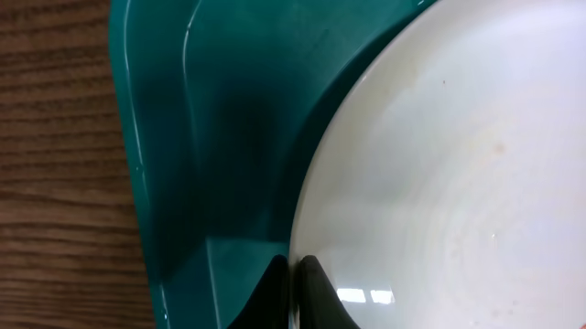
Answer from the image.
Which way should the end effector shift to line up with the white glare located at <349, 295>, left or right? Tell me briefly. Relative to my fingers, the white glare located at <349, 295> is on my right.
